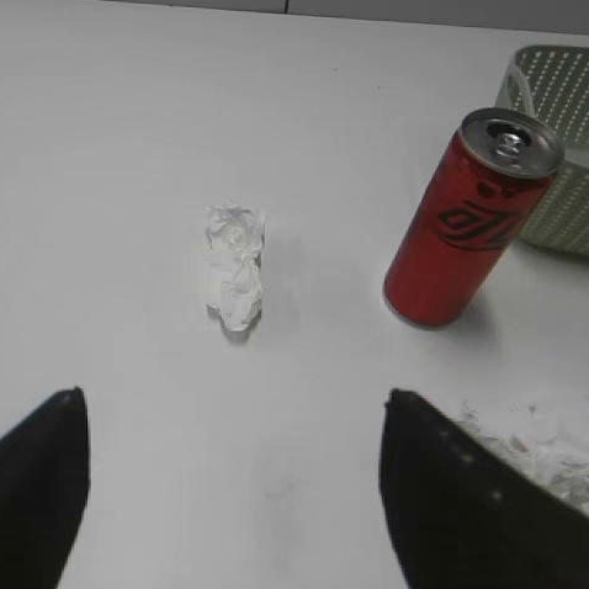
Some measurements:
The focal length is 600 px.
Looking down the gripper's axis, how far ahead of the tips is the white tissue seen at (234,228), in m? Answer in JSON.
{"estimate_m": 0.309}
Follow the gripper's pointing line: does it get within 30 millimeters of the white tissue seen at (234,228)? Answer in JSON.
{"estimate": false}
